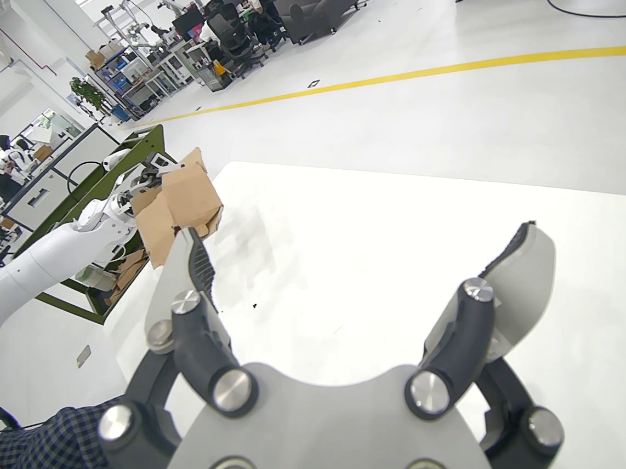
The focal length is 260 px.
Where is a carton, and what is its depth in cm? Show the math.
Pixel: (186, 200)
Endpoints: (140, 231), (212, 185)
Apparent size = √((212 - 140)² + (231 - 185)²) = 85 px
True size ≈ 14.9 cm
Distance = focal length · true size / apparent size = 260 · 14.9 / 85 = 45.6 cm
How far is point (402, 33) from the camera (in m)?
2.524
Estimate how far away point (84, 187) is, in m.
0.925
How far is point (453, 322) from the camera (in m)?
0.071
